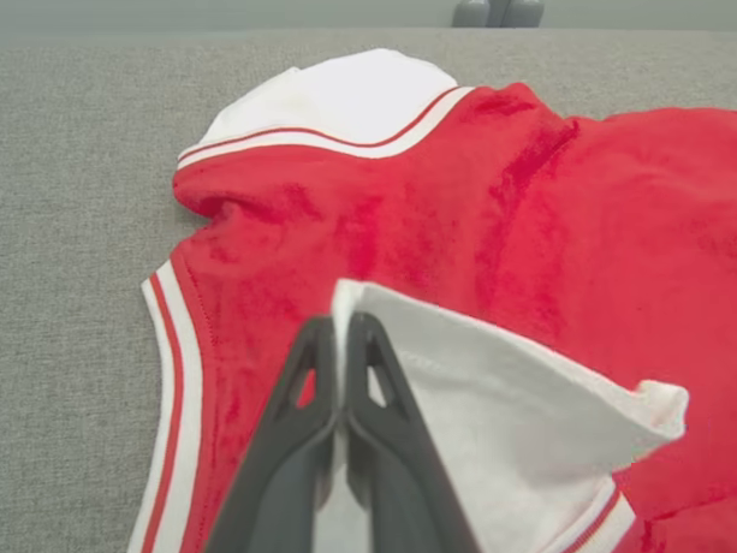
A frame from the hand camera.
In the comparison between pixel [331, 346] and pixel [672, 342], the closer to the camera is pixel [331, 346].
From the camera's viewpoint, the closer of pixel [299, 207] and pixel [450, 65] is pixel [299, 207].
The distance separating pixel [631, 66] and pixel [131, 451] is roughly 15 inches.
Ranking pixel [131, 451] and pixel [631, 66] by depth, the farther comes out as pixel [631, 66].
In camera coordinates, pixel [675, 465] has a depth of 9 inches.
